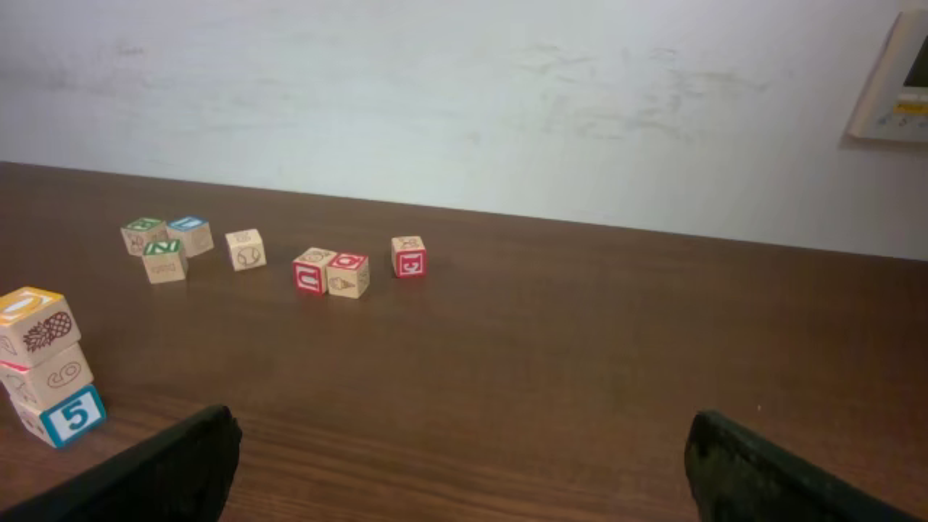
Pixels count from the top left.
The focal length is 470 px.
Relative to the camera, the snail block at (247,245) sits at a depth of 46.2 centimeters.
The span of the snail block at (247,245) from edge to edge is 3.2 centimeters.
